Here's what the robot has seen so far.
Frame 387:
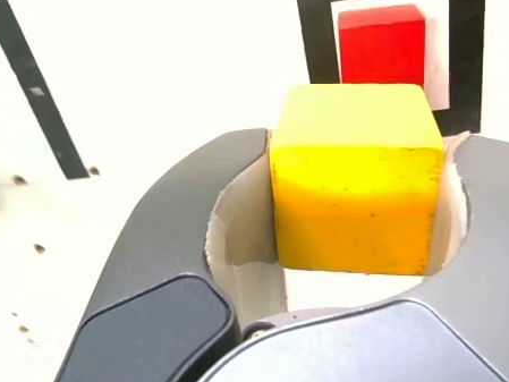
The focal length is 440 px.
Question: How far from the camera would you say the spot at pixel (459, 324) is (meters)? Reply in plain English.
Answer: Its depth is about 0.058 m.

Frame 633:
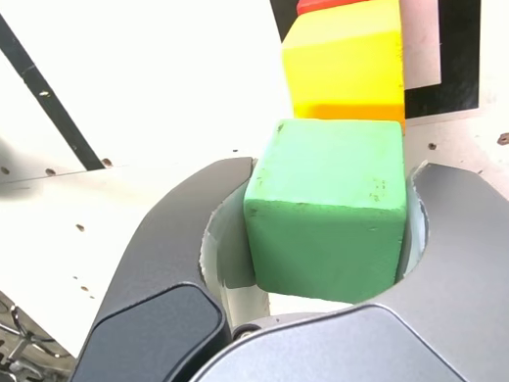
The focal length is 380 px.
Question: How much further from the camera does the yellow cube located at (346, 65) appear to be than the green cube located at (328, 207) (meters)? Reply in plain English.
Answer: 0.035 m farther.

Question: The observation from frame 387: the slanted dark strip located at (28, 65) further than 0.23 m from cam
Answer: Yep

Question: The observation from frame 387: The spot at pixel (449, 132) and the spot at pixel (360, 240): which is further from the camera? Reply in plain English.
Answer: Farther: the spot at pixel (449, 132)

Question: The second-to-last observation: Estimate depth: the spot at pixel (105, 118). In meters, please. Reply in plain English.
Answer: Maybe 0.298 m.

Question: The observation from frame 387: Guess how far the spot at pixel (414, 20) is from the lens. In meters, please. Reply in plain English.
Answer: Estimated at 0.197 m.

